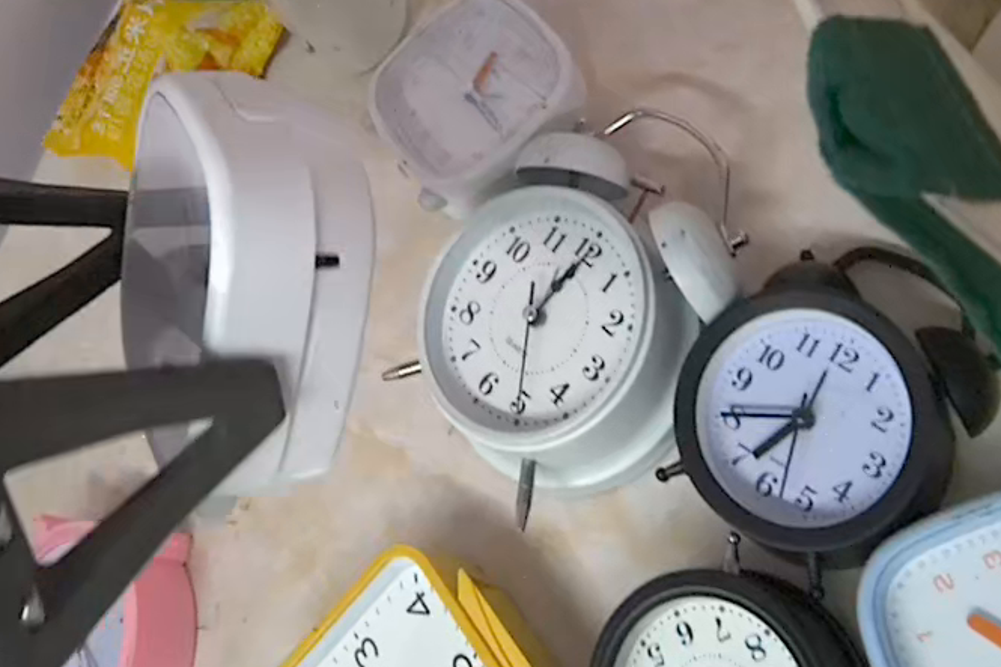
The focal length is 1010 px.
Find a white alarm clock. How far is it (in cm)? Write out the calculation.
Position in the image: (568, 310)
Opposite edges: (457, 238), (673, 391)
Span in the image = sqrt((673 - 457)^2 + (391 - 238)^2) = 265 px
True span: about 11.0 cm
Distance from the camera = focal length * true span / span in the image = 1010 * 11.0 / 265 = 41.9 cm
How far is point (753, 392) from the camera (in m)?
0.368
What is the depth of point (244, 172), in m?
0.232
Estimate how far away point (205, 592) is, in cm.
50.3
